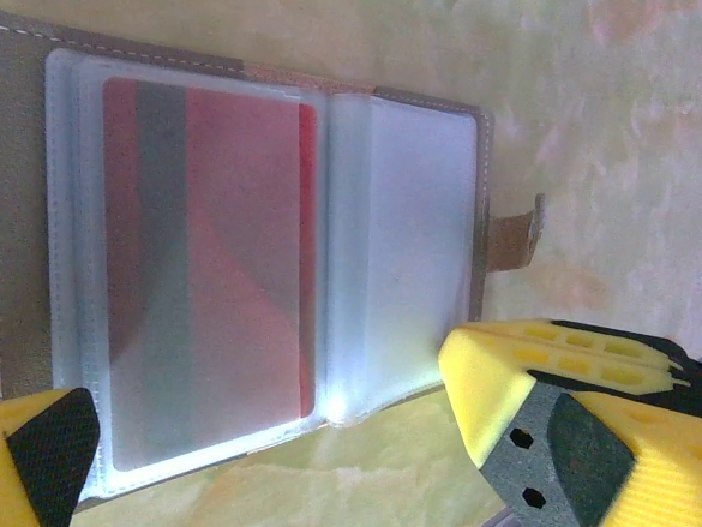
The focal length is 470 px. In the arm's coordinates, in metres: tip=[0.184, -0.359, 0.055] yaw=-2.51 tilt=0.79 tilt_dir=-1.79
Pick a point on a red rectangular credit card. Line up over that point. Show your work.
Red rectangular credit card: pixel (223, 252)
Going straight down, the gripper lands at: (250, 352)
Offset right in the picture: about -0.008 m
Offset up in the picture: about 0.025 m
Picture right, in the arm's axes = (cos(yaw), sin(yaw)) = (cos(-2.51), sin(-2.51)) = (-0.807, -0.590)
Picture up, in the arm's axes = (-sin(yaw), cos(yaw)) = (0.590, -0.807)
Move = offset right * picture right + offset up * picture up = -0.008 * (-0.807, -0.590) + 0.025 * (0.590, -0.807) = (0.021, -0.015) m
Target = tip + move = (0.184, -0.359) + (0.021, -0.015) = (0.205, -0.374) m
Distance to move = sqrt(0.021^2 + (-0.015)^2) = 0.026 m
Lined up before the move (within 0.02 m)? 0.026 >= 0.02, so no
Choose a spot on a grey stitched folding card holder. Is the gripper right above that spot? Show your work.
Grey stitched folding card holder: pixel (6, 191)
Going straight down, the gripper lands at: (250, 352)
Offset right in the picture: about -0.052 m
Offset up in the picture: about 0.038 m
Picture right, in the arm's axes = (cos(yaw), sin(yaw)) = (cos(-2.51), sin(-2.51)) = (-0.807, -0.590)
Picture up, in the arm's axes = (-sin(yaw), cos(yaw)) = (0.590, -0.807)
Move = offset right * picture right + offset up * picture up = -0.052 * (-0.807, -0.590) + 0.038 * (0.590, -0.807) = (0.064, 0.000) m
Target = tip + move = (0.184, -0.359) + (0.064, 0.000) = (0.248, -0.359) m
Distance to move = sqrt(0.064^2 + 0.000^2) = 0.064 m
Lined up (within 0.02 m)? 0.064 >= 0.02, so no
